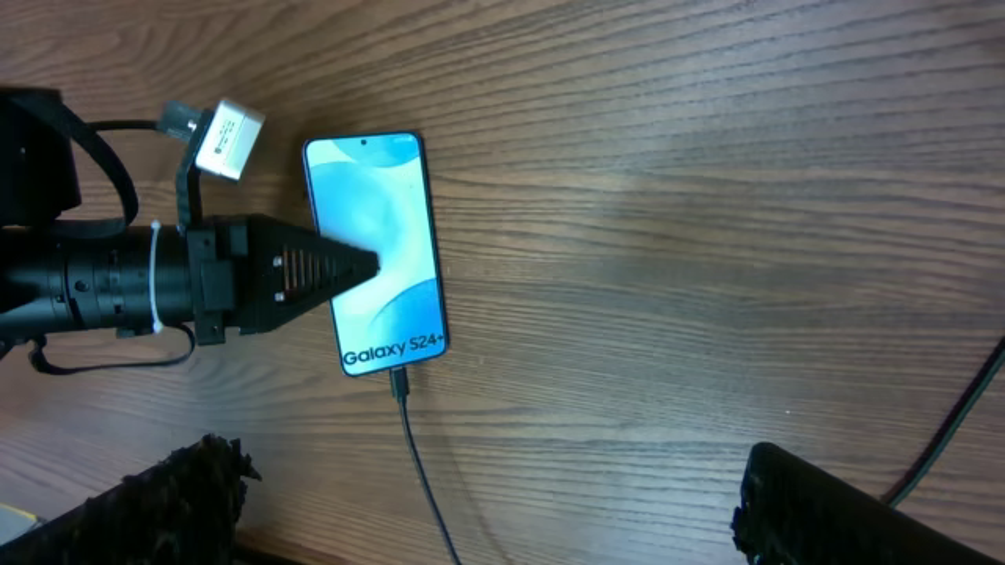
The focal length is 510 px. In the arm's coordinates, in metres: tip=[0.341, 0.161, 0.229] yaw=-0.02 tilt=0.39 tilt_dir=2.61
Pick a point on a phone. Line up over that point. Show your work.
Phone: at (368, 179)
Spot straight below the gripper: (630, 250)
Error right in the picture ≈ -0.167 m
Error up in the picture ≈ 0.040 m
Picture right, in the arm's axes = (cos(yaw), sin(yaw)) = (cos(-0.02), sin(-0.02)) = (1.000, -0.020)
Picture up, in the arm's axes = (-sin(yaw), cos(yaw)) = (0.020, 1.000)
Move = error right * picture right + error up * picture up = -0.167 * (1.000, -0.020) + 0.040 * (0.020, 1.000) = (-0.166, 0.043) m
Target = tip + move = (0.341, 0.161) + (-0.166, 0.043) = (0.175, 0.204) m
Distance to move = sqrt((-0.166)^2 + 0.043^2) = 0.171 m
Lined up before the move (within 0.02 m)? 0.171 >= 0.02, so no
